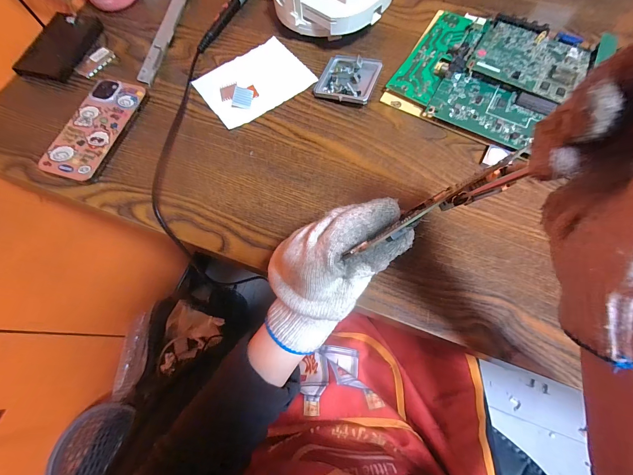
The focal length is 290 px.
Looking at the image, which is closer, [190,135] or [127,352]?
[190,135]

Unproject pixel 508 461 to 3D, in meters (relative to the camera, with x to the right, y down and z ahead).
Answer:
(0.321, 0.376, 0.478)

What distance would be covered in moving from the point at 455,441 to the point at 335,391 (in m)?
0.155

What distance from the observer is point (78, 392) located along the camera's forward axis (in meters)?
0.830

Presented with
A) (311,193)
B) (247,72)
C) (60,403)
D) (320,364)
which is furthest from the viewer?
(60,403)

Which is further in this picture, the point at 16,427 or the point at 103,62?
the point at 16,427

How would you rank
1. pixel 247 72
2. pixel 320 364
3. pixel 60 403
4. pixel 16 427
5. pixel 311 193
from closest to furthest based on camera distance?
pixel 311 193
pixel 247 72
pixel 320 364
pixel 16 427
pixel 60 403

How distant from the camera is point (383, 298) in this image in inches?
10.97

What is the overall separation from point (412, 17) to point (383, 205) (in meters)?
0.364

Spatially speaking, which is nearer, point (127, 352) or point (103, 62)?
point (103, 62)

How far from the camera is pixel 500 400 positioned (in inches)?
33.61

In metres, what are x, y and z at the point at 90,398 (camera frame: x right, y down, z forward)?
(-0.682, 0.486, 0.864)

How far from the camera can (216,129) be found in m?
0.341

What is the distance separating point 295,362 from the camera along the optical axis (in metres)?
0.258

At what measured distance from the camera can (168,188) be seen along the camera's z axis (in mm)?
314

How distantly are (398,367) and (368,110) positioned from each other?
334 millimetres

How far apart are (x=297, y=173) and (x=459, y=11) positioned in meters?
0.330

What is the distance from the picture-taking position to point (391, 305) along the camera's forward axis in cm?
27.7

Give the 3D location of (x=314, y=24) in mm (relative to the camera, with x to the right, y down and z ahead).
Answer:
(-3, -264, 355)

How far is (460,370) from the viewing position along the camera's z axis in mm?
367

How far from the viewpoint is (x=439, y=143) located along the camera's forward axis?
0.332 meters

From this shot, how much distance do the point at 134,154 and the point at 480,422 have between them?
53.3cm

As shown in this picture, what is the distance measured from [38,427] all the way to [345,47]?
1134mm
